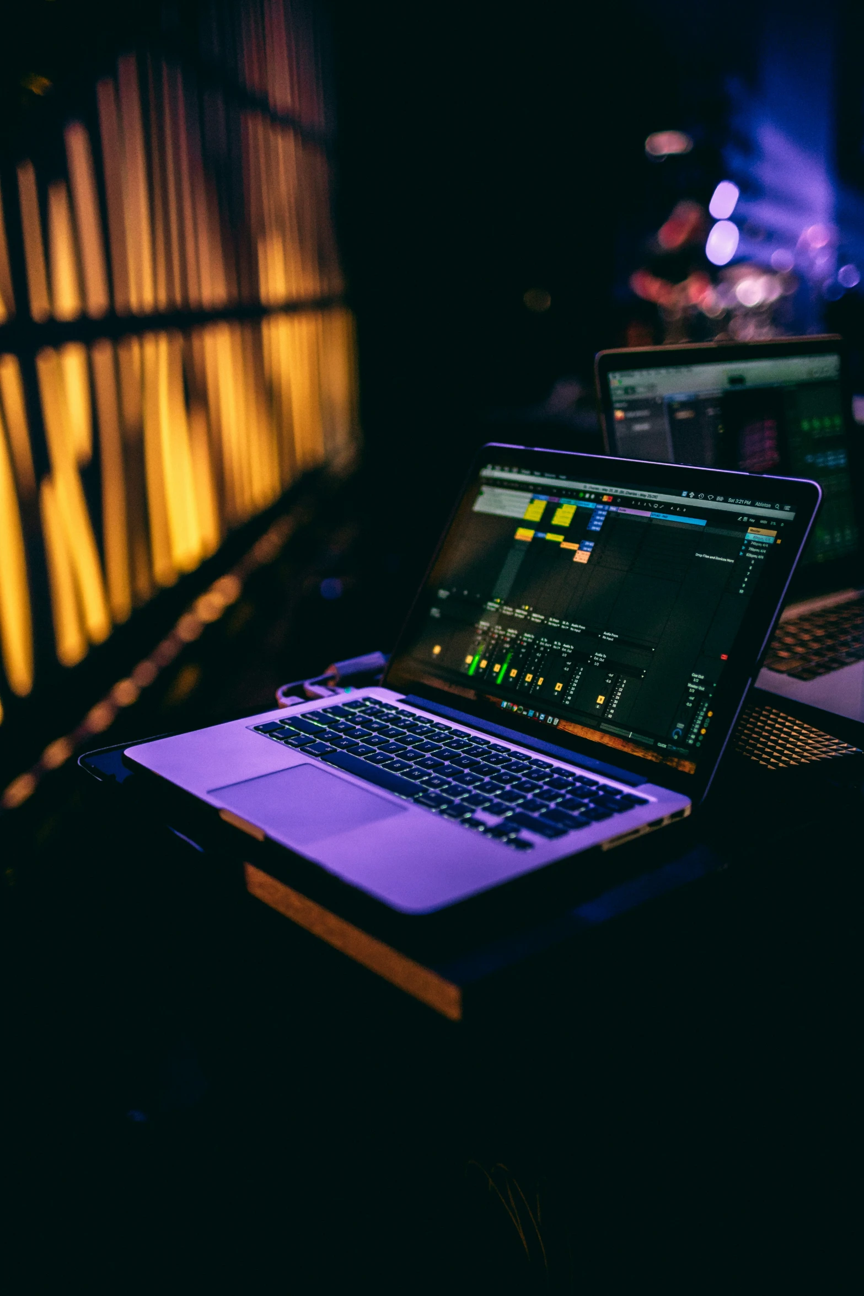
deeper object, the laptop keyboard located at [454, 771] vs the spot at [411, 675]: The spot at [411, 675].
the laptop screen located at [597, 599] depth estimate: 822 mm.
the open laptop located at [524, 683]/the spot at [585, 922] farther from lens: The open laptop located at [524, 683].
